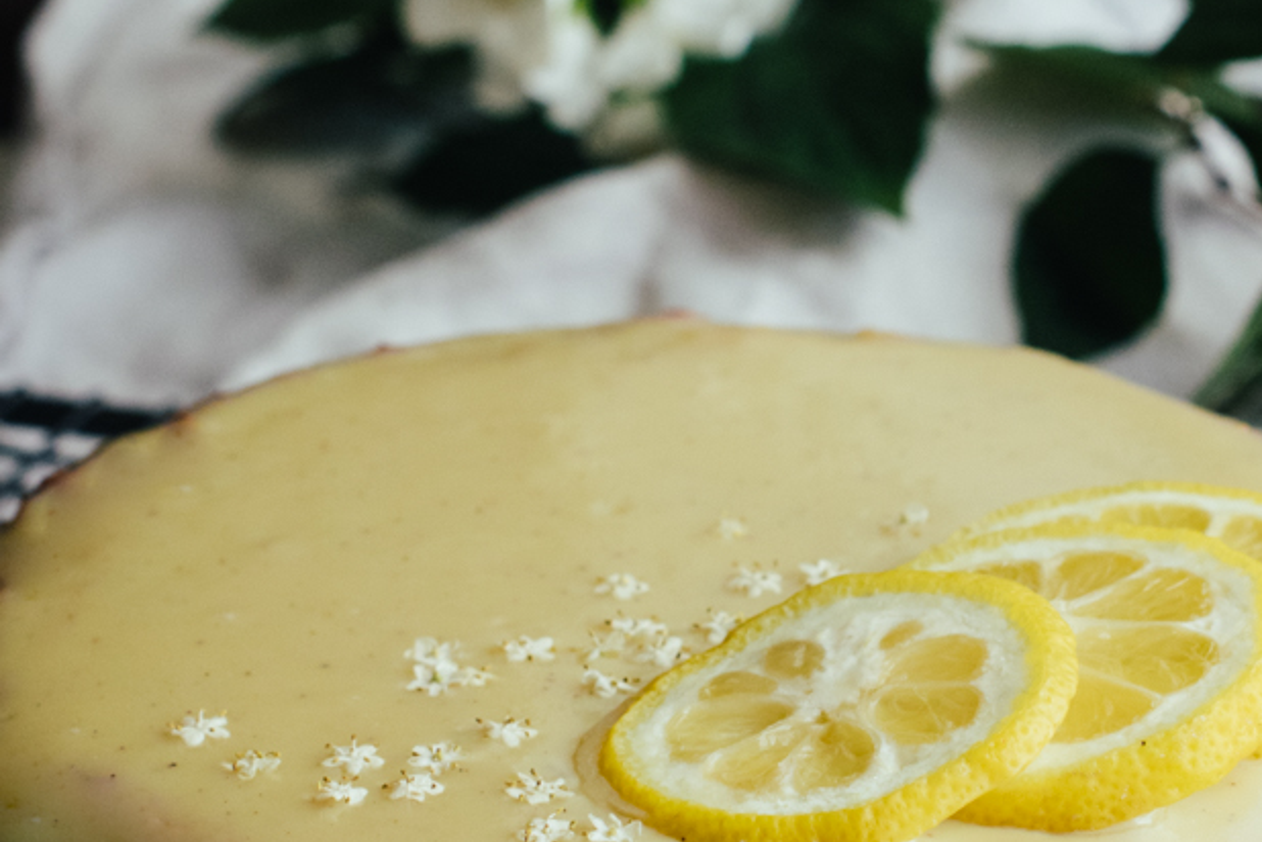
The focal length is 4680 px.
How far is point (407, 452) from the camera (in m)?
0.61
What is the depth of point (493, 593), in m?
0.58
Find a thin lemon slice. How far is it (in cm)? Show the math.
Location: (844, 714)
Edge pixels: (617, 785), (1073, 642)
Apparent size = √((1073 − 617)² + (785 − 642)²) = 478 px
Physical size ≈ 5.5 cm
Distance from the camera = focal length × physical size / apparent size = 4680 × 5.5 / 478 = 53.8 cm
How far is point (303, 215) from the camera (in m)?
0.78
